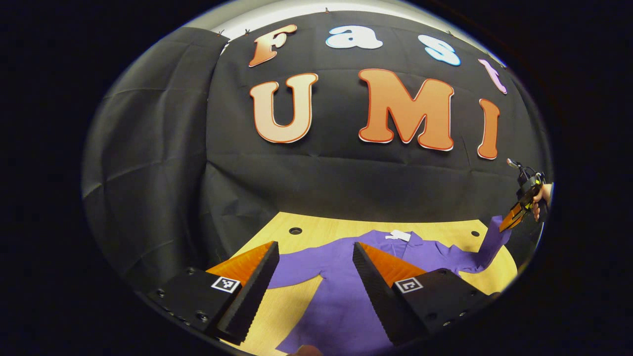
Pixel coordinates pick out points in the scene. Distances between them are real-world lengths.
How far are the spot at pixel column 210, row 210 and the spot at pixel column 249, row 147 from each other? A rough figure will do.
Approximately 20 inches.
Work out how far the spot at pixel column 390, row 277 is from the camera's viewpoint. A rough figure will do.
3 inches, roughly.
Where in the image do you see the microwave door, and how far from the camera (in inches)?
I don't see any microwave door in this image.
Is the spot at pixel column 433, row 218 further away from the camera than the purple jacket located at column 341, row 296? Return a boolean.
true
